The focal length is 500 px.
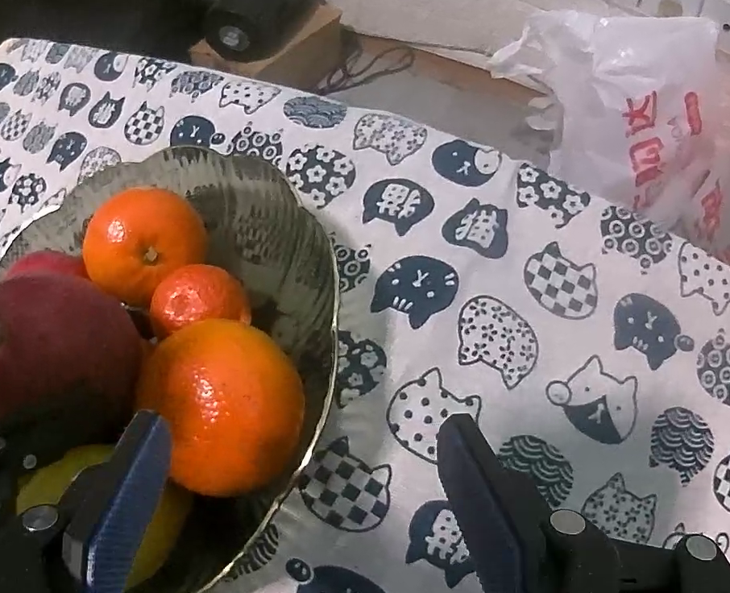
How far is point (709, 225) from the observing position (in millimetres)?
550

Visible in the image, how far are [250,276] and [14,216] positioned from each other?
22.8cm

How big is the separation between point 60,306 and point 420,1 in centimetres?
78.9

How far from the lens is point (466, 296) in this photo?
0.724ft

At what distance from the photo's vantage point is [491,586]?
0.248 feet

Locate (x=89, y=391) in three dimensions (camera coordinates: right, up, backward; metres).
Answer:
(-0.094, -0.033, -0.150)

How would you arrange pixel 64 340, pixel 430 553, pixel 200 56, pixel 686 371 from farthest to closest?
pixel 200 56
pixel 686 371
pixel 430 553
pixel 64 340

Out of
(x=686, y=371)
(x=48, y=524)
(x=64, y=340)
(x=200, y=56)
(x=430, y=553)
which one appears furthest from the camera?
(x=200, y=56)

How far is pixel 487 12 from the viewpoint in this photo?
2.231 feet

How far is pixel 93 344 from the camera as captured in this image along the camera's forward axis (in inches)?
6.21

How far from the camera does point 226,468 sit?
159 millimetres

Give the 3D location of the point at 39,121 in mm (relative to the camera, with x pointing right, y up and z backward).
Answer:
(-287, 160, -356)

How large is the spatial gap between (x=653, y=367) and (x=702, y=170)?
1.709ft

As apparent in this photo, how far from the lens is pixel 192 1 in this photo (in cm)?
69.1

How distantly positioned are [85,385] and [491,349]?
0.545 ft

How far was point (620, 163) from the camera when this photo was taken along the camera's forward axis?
1.797 ft

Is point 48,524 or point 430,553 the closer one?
point 48,524

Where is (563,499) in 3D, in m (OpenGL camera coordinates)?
(0.091, -0.089, -0.196)

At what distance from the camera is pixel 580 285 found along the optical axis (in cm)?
23.0

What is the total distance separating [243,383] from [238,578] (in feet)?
0.28

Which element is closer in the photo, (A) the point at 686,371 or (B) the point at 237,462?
(B) the point at 237,462

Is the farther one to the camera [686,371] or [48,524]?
[686,371]

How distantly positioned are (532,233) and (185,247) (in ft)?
0.55
